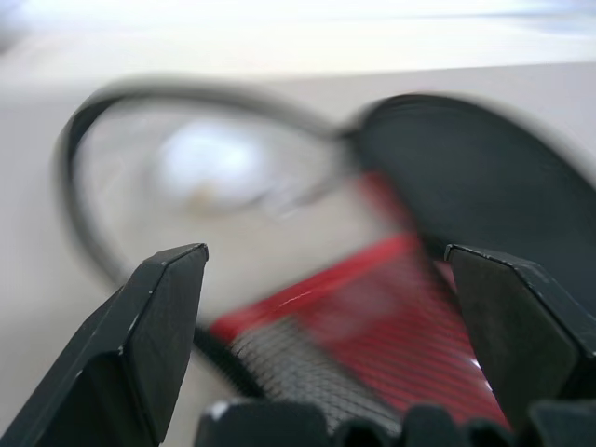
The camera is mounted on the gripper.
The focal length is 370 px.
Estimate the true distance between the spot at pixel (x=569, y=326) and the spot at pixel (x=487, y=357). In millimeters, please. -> roughly 24 millimeters
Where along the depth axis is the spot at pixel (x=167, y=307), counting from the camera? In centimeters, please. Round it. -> It's roughly 7 centimeters from the lens.
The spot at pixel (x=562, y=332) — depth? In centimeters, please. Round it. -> About 6 centimeters.
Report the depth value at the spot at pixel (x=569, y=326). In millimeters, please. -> It's 62 millimeters away.
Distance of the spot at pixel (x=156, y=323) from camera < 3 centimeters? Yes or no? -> No.
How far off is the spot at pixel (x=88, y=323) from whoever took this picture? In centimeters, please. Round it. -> Depth: 6 centimeters.
